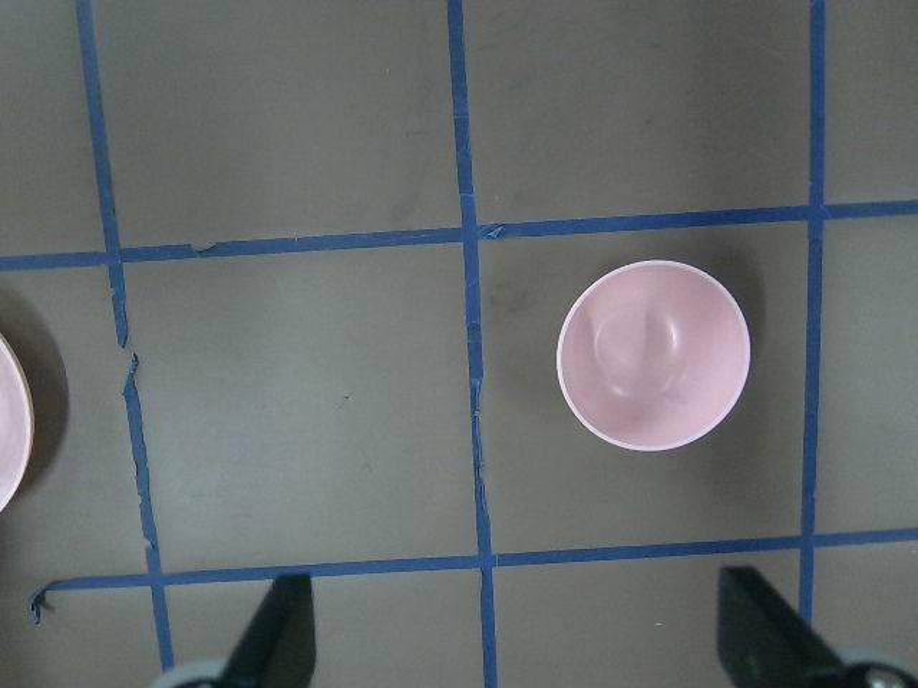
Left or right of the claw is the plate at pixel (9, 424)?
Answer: Left.
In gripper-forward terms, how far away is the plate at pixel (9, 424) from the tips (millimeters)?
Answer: Approx. 293 millimeters.
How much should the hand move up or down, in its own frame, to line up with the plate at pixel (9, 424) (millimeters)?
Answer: Down: 28 millimeters.
